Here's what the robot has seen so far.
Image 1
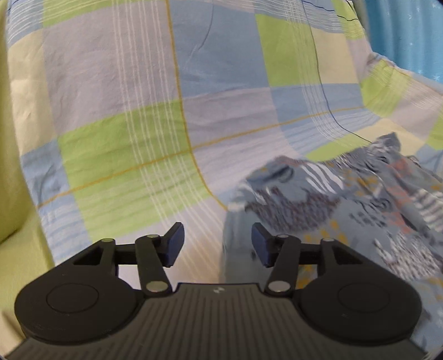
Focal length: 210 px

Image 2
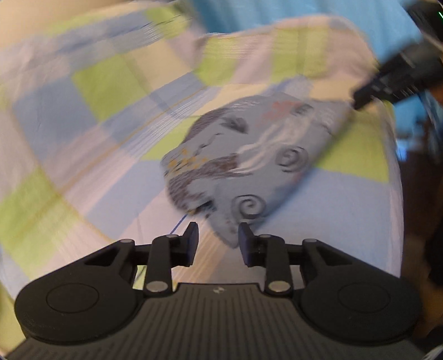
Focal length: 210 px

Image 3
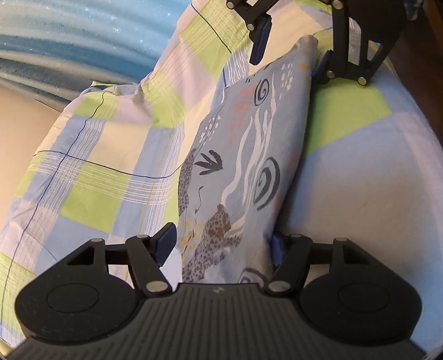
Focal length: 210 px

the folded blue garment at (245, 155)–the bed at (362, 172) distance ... 4.8 inches
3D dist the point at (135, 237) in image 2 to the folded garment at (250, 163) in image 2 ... 6.5 inches
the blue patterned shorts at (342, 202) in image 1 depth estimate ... 8.7 inches
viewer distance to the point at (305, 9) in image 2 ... 19.5 inches
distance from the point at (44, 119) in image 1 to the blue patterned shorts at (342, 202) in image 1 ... 14.5 inches
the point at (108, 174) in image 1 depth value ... 9.1 inches
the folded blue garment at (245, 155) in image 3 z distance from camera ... 8.4 inches
